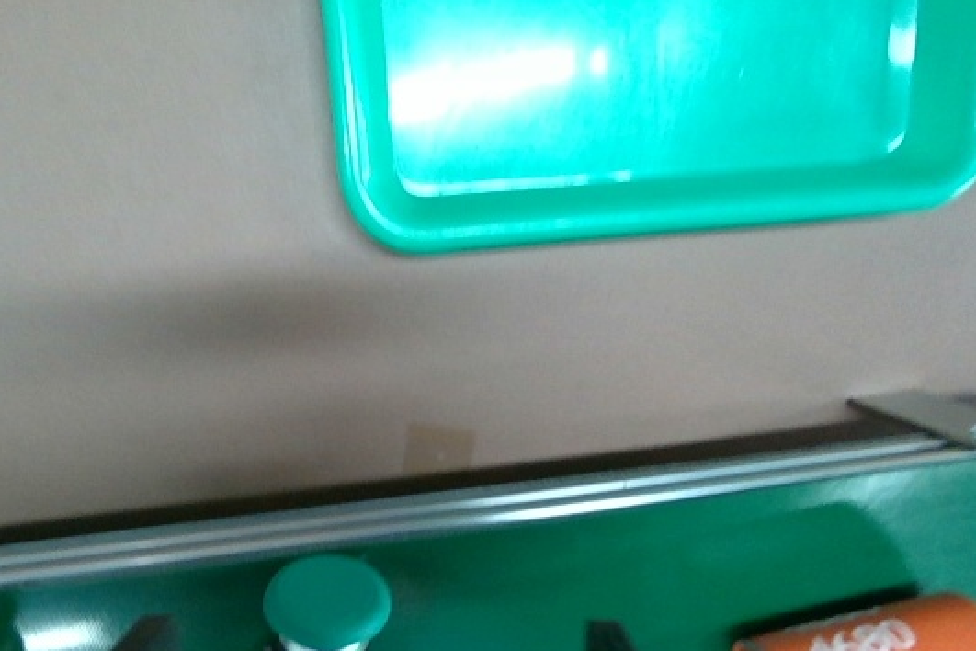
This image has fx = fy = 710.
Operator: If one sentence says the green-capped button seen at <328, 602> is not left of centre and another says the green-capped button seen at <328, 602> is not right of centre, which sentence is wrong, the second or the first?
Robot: the first
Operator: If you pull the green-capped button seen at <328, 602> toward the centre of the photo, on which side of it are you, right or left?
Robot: right
